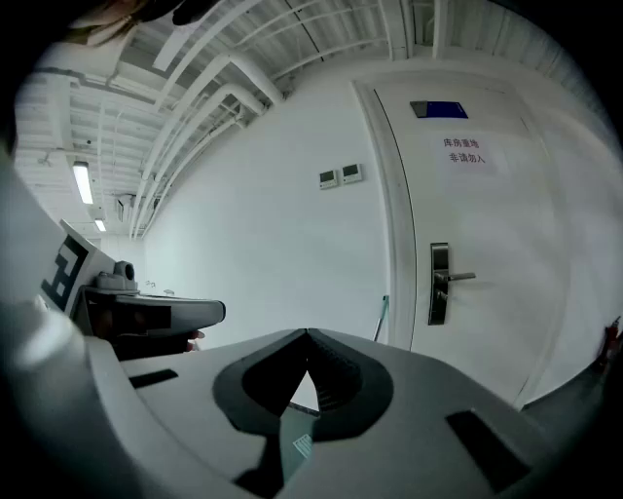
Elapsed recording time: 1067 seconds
> Please report the distance between the lens and the spot at pixel 212,285. Roughly is fine. Say it as you would aloud.
one hundred two centimetres
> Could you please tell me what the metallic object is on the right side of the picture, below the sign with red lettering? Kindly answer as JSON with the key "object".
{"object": "door handle"}
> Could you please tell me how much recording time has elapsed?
1067 seconds
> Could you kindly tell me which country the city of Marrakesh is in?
Morocco
> Could you check which is nearer to the camera, the spot at pixel 227,223 or the spot at pixel 317,235?
the spot at pixel 317,235
> Please tell me the depth of the point at 382,318 as seen from the camera. Roughly is fine. Say it as you would aloud.
fifty-six centimetres
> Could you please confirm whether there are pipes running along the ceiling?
Yes, there are.
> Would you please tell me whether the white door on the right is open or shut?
Shut
